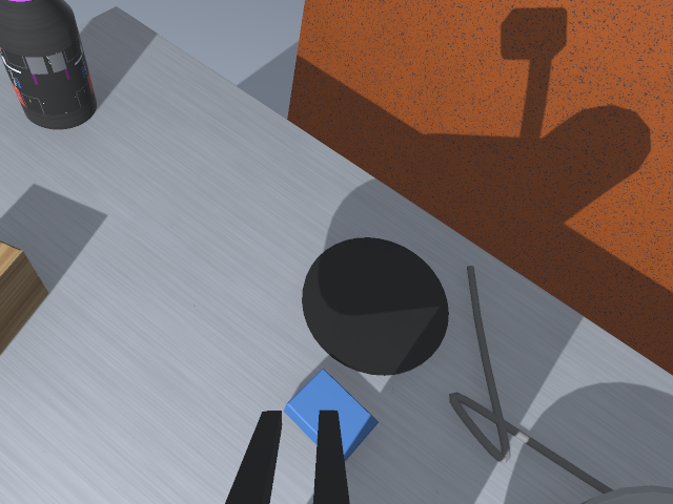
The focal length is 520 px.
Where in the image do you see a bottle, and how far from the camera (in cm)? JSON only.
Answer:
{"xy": [46, 62], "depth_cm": 33.8}

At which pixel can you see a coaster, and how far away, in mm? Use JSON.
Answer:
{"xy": [374, 306], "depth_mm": 354}

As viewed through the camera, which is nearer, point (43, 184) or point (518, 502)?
point (518, 502)

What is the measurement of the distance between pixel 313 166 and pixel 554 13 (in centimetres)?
36.3

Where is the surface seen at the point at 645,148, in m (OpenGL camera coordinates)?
(0.364, 0.122, -0.618)

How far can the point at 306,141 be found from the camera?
1.398 feet

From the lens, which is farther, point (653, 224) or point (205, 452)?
point (653, 224)

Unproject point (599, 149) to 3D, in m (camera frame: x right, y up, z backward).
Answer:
(0.327, 0.127, -0.651)

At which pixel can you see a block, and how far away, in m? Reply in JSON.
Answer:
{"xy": [330, 398], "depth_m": 0.302}

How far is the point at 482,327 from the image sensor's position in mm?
360

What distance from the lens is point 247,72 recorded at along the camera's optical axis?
5.803 ft

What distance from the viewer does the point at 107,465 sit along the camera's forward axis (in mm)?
279

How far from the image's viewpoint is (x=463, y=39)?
0.660 meters

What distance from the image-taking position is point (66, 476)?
27.3cm

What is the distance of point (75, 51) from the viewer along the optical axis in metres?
0.350

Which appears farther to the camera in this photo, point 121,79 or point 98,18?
point 98,18

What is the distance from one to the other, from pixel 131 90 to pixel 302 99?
0.512 m

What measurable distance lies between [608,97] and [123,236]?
548mm

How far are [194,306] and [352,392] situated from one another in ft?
0.375

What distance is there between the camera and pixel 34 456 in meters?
0.275
